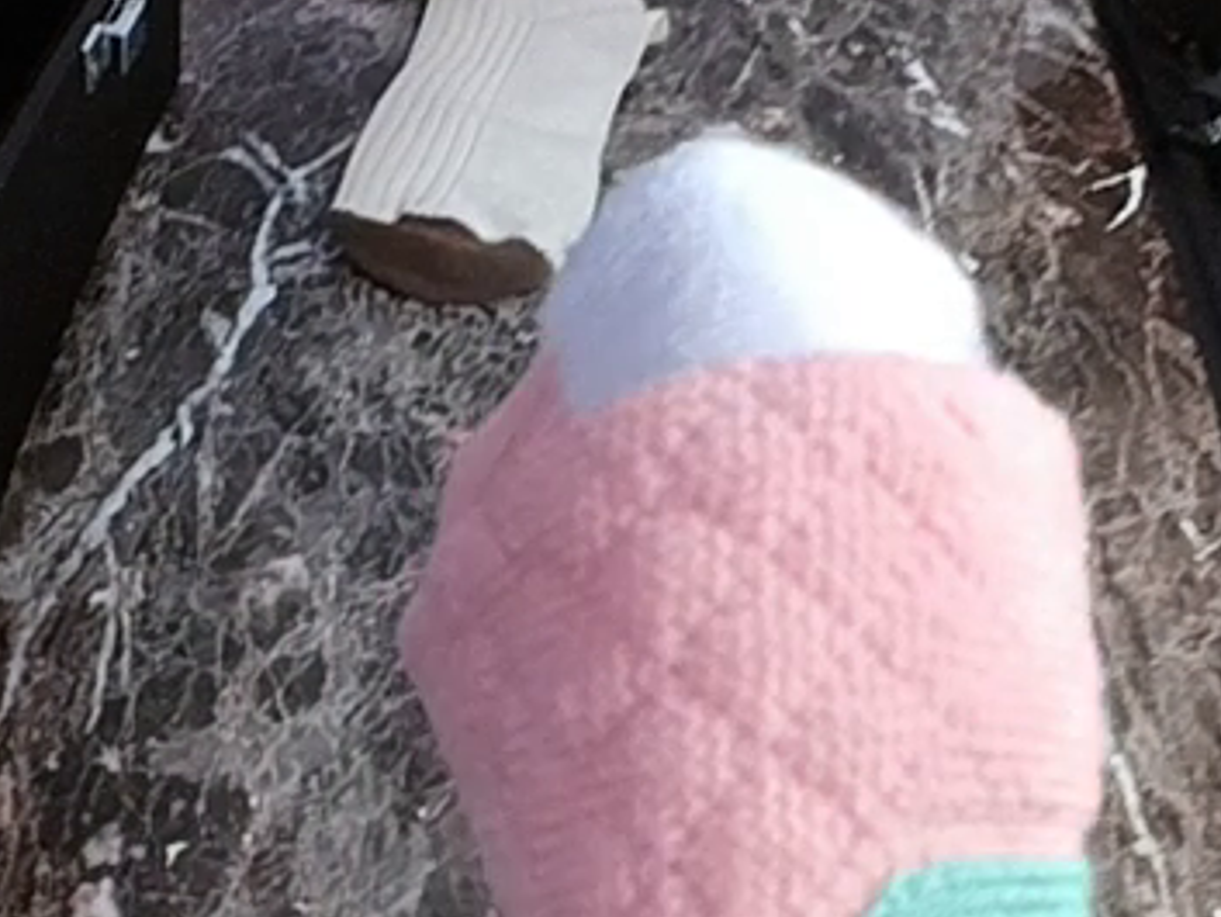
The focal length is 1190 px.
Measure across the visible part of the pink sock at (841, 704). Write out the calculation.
Actual size ≈ 4.5 cm
Edges: (427, 704), (1101, 704)
Size in the image = 1101 − 427 = 674 px
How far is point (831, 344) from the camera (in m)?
0.075
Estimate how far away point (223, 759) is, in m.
0.238
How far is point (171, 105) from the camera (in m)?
0.329
